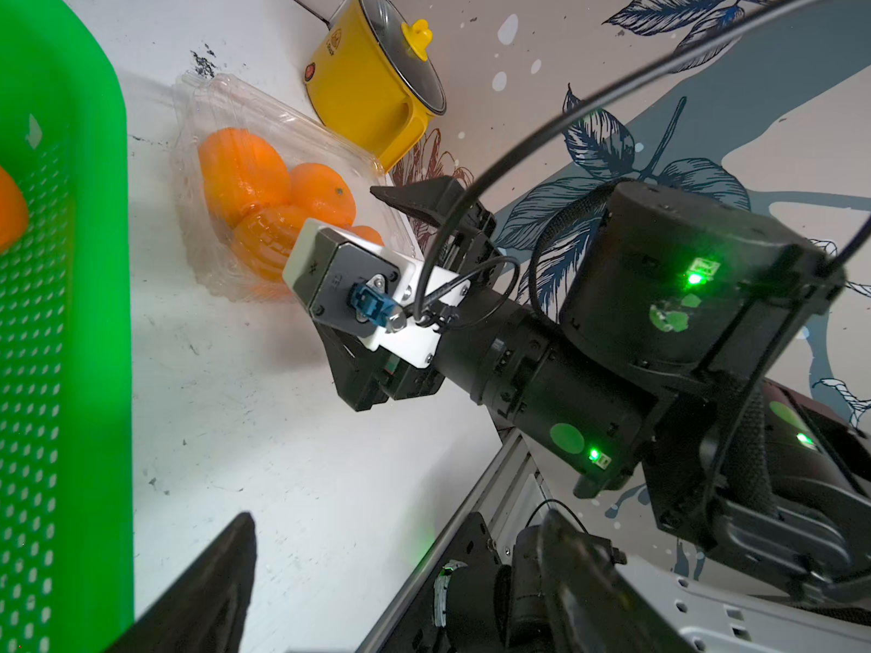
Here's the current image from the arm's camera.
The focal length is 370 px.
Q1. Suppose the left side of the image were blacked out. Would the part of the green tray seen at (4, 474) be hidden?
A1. yes

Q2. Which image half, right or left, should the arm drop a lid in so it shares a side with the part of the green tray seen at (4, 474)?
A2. left

